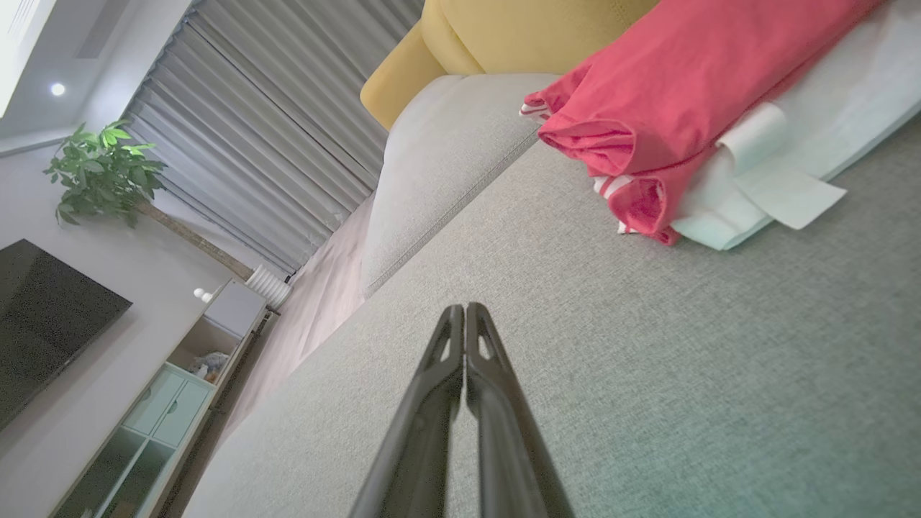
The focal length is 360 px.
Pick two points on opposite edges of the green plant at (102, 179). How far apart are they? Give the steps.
Real size ~ 65.3 cm
Opposite edges: (101, 214), (106, 126)
Size in the image = sqrt((106 - 101)**2 + (214 - 126)**2) = 88 px
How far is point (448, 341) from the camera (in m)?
0.092
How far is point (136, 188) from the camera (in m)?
2.687
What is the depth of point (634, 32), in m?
0.205
